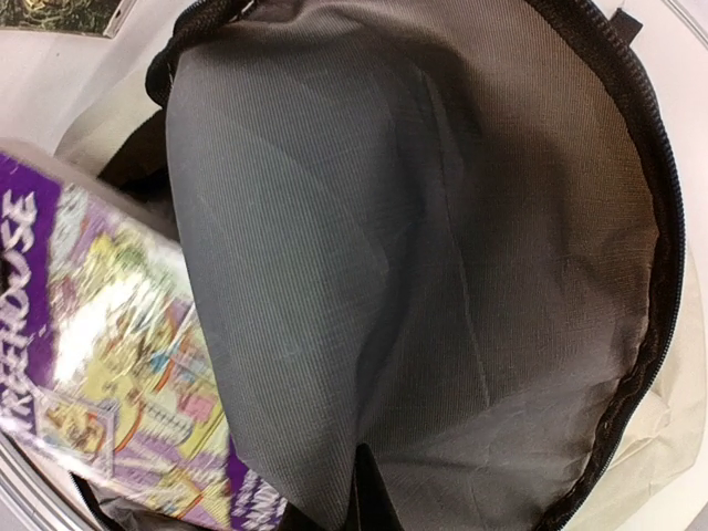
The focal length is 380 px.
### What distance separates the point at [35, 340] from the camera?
Approximately 11.9 cm

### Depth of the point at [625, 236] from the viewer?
Approximately 14.8 cm

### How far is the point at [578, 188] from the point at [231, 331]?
Approximately 15.7 cm

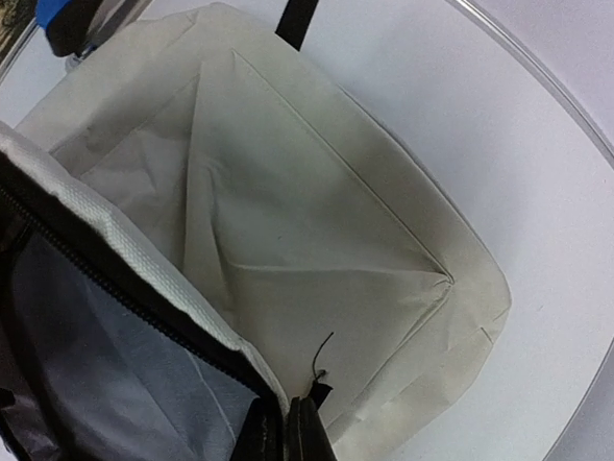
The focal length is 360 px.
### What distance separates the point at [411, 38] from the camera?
Approximately 28.7 cm

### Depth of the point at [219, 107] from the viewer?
Approximately 24.2 cm

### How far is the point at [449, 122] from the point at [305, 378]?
Approximately 23.6 cm

